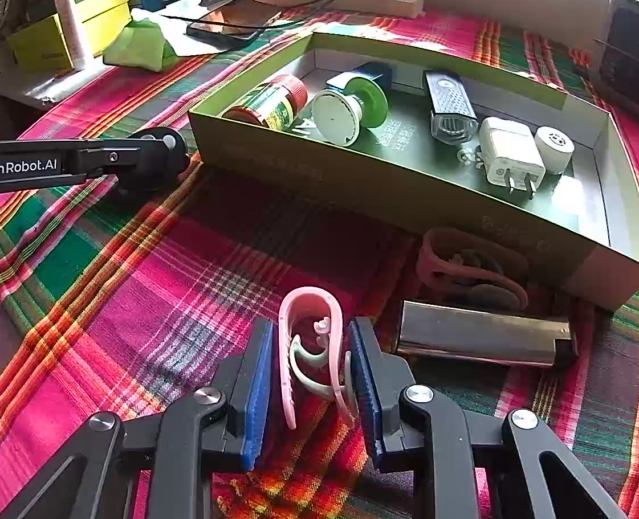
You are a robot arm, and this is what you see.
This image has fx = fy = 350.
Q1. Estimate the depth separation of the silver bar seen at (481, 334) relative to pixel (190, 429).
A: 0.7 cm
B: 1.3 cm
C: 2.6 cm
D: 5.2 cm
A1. D

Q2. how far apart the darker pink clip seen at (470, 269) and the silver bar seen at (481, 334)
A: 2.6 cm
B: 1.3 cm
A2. A

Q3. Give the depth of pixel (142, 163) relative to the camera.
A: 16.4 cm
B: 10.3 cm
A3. A

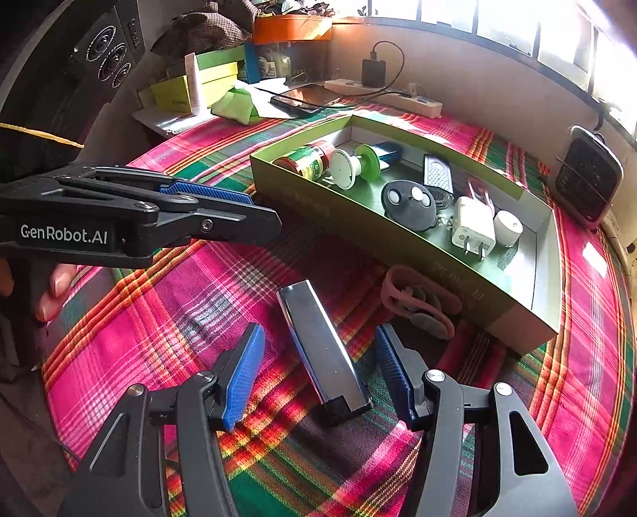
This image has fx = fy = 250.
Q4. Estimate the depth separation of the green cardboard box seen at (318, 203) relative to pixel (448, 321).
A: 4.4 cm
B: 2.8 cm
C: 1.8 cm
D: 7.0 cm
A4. A

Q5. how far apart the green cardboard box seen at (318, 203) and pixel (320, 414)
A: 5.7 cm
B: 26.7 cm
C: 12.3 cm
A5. C

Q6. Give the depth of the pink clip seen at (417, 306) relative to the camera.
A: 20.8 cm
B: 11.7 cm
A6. B

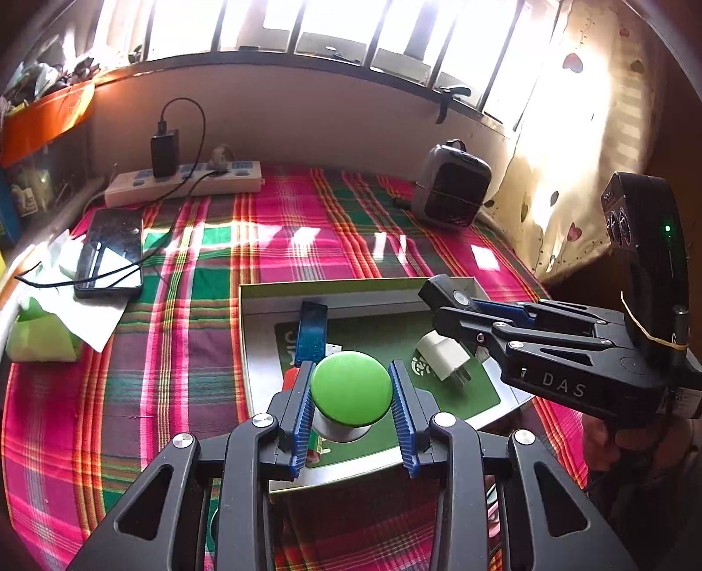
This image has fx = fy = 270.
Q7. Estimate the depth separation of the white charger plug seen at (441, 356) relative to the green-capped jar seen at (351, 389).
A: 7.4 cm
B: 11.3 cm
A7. B

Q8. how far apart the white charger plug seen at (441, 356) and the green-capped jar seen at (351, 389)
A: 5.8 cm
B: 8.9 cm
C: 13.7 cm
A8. C

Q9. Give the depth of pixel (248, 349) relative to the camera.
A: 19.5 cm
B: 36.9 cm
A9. A

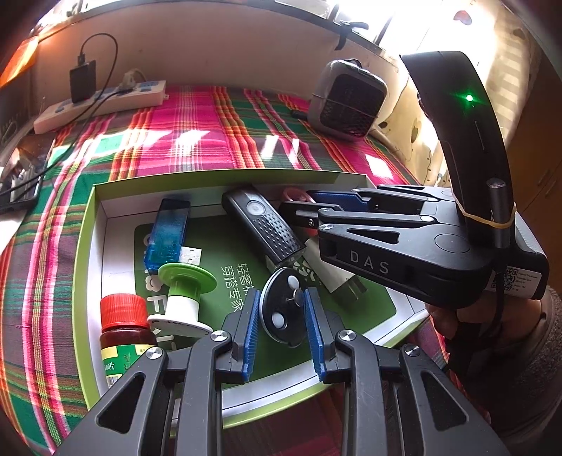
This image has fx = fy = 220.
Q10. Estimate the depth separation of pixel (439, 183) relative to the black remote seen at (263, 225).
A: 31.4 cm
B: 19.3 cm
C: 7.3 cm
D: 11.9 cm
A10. A

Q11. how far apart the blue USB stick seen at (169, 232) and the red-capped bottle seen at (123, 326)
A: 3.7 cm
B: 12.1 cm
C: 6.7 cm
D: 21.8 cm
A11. C

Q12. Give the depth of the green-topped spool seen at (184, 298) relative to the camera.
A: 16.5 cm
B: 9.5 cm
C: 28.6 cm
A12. B

